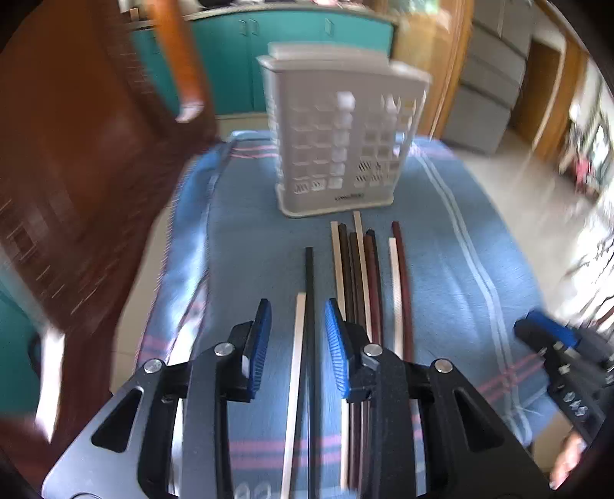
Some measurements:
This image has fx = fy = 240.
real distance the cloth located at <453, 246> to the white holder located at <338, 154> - 15.6 cm.
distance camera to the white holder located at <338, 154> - 19.5 cm.
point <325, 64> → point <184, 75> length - 19.0 cm.
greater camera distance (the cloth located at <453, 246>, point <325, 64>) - The cloth located at <453, 246>.
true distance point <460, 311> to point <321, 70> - 22.5 cm.
